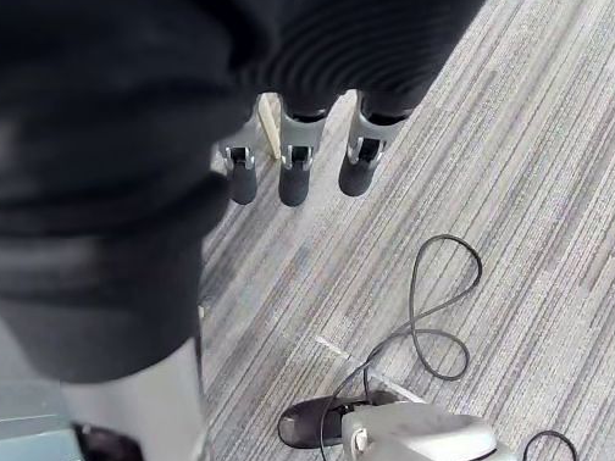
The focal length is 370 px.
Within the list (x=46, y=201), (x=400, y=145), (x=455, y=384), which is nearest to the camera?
(x=46, y=201)

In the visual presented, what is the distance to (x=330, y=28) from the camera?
6.2cm

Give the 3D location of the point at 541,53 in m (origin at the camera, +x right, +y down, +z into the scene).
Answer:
(0.451, -0.343, 0.738)

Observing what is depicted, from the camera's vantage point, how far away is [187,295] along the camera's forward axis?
63 mm

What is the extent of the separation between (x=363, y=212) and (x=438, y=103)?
269mm

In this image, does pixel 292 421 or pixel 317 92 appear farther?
pixel 292 421

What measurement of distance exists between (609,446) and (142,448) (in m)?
0.701

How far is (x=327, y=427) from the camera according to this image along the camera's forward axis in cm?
55.9

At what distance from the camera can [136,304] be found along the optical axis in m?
0.055

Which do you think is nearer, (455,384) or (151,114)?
(151,114)

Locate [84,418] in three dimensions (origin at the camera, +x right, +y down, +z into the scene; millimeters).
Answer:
(-38, 32, 60)

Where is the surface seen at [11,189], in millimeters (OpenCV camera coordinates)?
(-37, -5, 43)

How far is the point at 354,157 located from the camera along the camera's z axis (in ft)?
0.530

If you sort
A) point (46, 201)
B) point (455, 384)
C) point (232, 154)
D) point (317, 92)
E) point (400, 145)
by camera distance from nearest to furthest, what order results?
point (46, 201) < point (317, 92) < point (232, 154) < point (455, 384) < point (400, 145)

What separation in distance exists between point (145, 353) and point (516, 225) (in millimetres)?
691

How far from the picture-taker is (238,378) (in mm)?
607

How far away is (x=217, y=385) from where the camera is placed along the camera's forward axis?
607mm

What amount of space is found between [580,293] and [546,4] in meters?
0.589

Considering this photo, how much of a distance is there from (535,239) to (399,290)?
9.27 inches

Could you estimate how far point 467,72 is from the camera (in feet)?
2.443

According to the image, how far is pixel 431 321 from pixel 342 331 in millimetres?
143

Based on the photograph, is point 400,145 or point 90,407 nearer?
point 90,407

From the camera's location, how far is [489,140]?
2.272 ft
